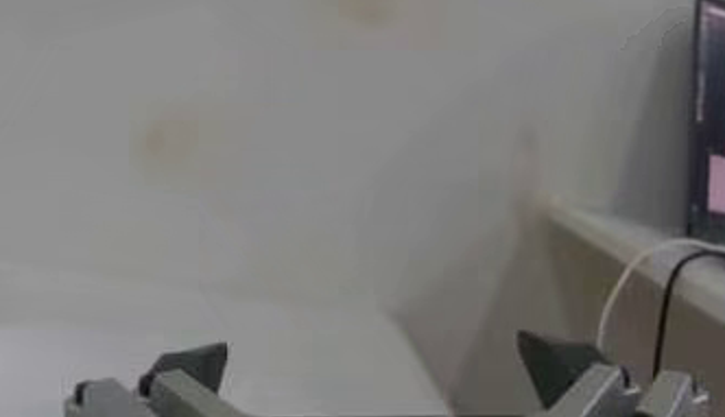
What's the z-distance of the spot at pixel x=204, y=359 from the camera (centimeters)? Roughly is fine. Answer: About 20 cm from the camera.
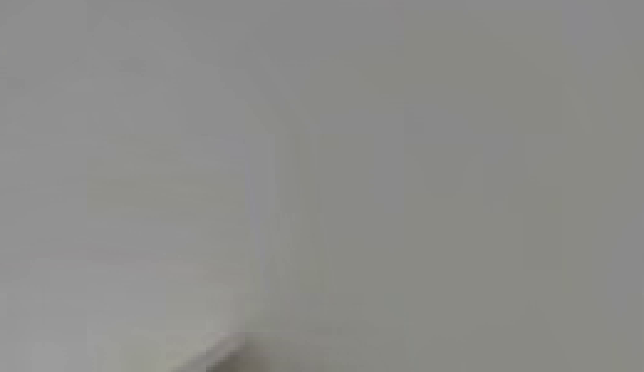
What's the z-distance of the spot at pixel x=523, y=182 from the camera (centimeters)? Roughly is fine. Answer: About 67 cm from the camera.
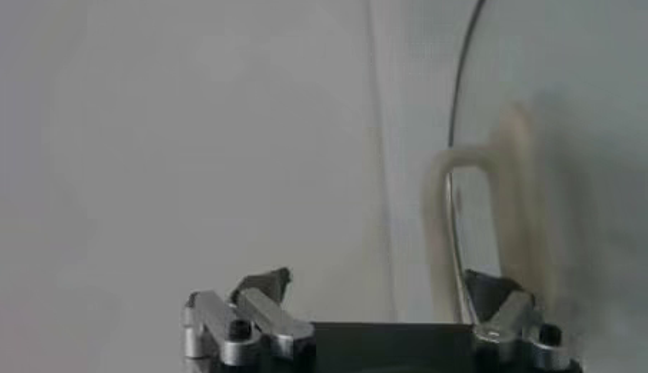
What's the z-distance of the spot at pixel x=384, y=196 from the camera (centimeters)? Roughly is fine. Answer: About 57 cm from the camera.
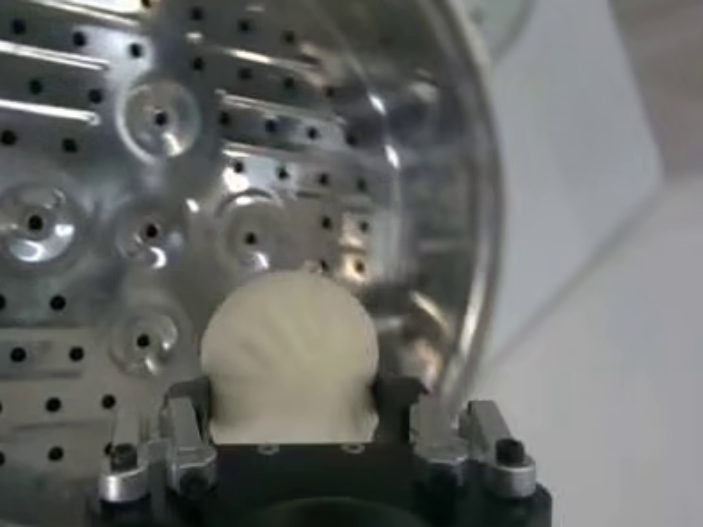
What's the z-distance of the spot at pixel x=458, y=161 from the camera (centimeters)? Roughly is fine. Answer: About 29 cm from the camera.
